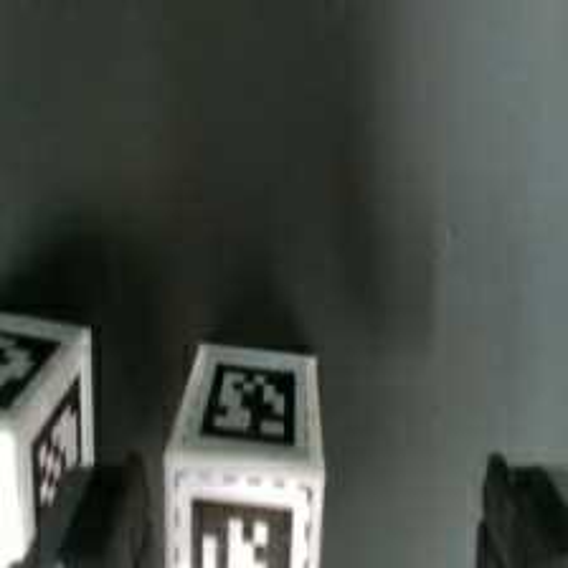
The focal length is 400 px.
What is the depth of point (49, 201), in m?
0.100
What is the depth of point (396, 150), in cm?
9.8
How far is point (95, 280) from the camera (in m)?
0.103
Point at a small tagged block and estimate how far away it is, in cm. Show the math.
Pixel: (244, 460)
Edge pixels: (166, 456), (323, 456)
Size in the image = 323 - 166 = 157 px
Actual size ~ 3.1 cm
Distance = focal length * actual size / size in the image = 400 * 3.1 / 157 = 7.9 cm
